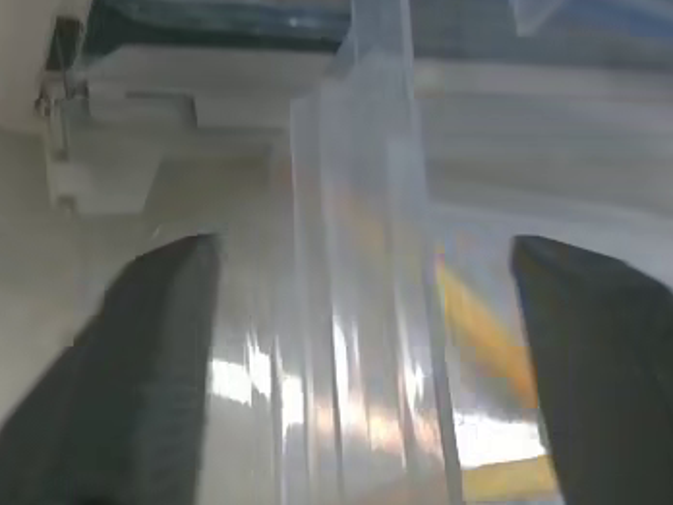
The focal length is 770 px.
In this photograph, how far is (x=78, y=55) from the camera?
16.9 cm

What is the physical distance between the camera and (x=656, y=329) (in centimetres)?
7.5

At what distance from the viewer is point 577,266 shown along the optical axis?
8.8 centimetres

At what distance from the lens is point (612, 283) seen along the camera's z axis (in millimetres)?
82

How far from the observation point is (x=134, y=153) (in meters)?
0.19

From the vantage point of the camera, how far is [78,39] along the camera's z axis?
165mm

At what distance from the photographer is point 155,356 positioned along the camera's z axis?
0.233ft

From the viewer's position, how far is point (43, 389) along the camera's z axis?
7.1 cm

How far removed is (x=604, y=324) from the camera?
0.08 meters
